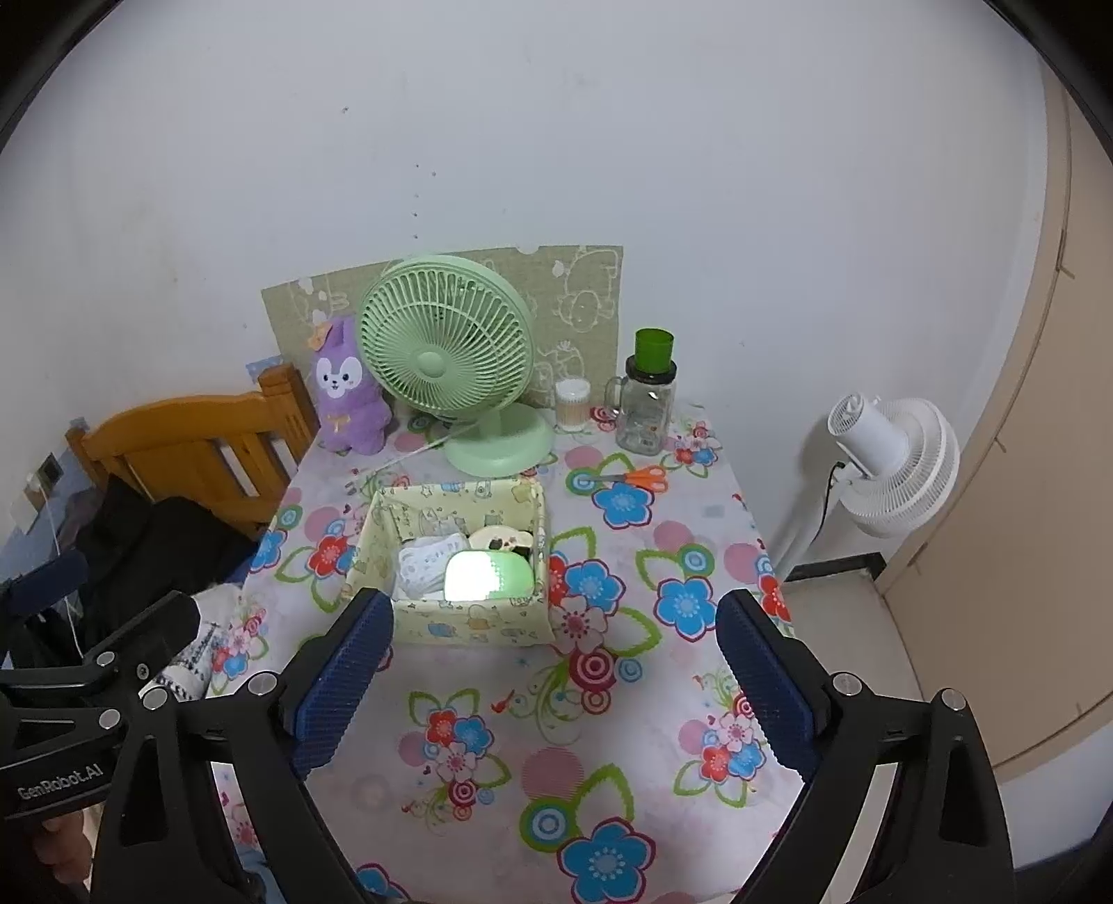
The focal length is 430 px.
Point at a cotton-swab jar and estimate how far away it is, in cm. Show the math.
Location: (572, 404)
Edge pixels: (571, 431), (573, 378)
Apparent size = sqrt((573 - 571)^2 + (431 - 378)^2) = 53 px
Physical size: about 8.6 cm
Depth = focal length * physical size / apparent size = 430 * 8.6 / 53 = 69.8 cm
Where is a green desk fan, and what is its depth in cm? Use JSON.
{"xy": [449, 348], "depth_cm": 43.1}
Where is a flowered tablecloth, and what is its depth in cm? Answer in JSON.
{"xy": [627, 696], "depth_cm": 38.5}
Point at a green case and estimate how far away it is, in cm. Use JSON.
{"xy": [487, 576], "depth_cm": 41.7}
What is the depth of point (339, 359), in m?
0.596
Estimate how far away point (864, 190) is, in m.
0.452
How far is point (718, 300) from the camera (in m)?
0.621
